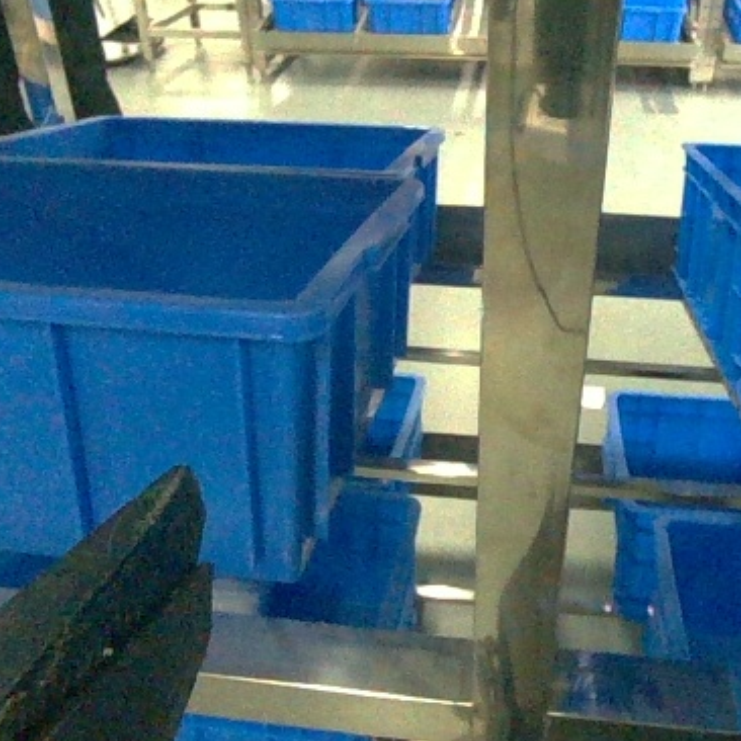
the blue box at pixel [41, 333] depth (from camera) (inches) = 16
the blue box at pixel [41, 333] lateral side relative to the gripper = left
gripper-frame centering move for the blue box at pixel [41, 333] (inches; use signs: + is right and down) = [-9, 6]
